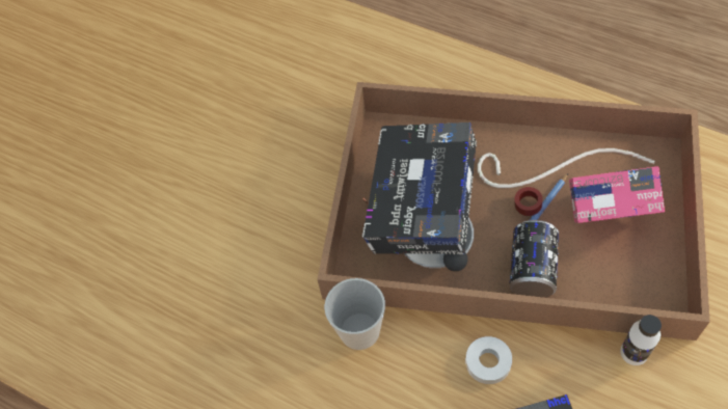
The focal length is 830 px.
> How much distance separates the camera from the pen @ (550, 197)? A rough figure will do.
1.4 m or so.
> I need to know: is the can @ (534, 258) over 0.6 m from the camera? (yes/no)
Yes.
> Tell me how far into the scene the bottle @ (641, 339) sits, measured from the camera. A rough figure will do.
1.2 m from the camera.
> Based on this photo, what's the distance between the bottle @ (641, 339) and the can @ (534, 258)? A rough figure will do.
Looks like 0.2 m.
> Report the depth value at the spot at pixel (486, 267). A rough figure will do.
Looks like 1.4 m.
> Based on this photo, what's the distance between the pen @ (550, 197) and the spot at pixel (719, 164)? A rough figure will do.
My estimate is 0.3 m.
